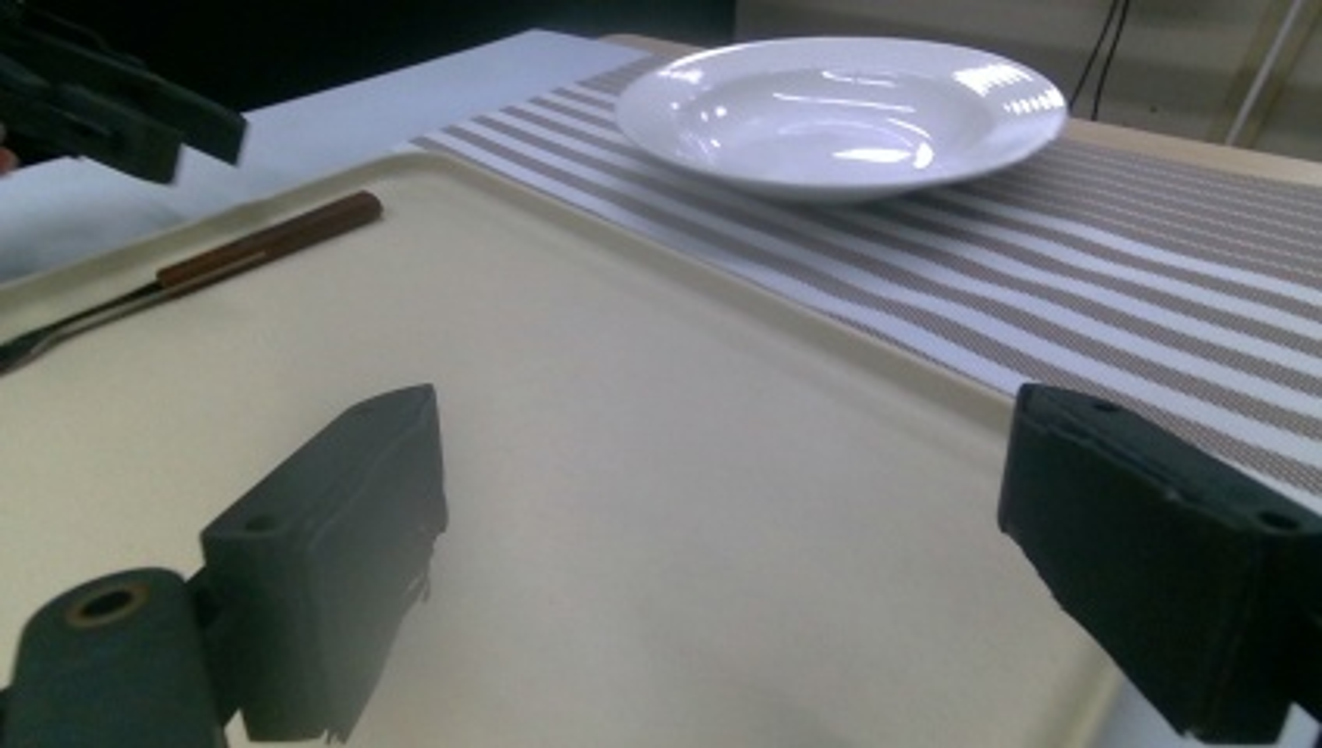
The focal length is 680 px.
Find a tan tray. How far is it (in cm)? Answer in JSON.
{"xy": [731, 575], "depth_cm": 16.5}
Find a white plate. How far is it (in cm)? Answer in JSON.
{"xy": [824, 119], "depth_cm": 38.9}
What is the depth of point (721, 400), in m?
0.214
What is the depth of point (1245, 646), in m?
0.062
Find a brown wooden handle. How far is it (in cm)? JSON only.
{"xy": [350, 210], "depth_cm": 32.4}
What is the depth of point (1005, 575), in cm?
16.0
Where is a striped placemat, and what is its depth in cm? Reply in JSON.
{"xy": [1105, 272], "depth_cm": 25.9}
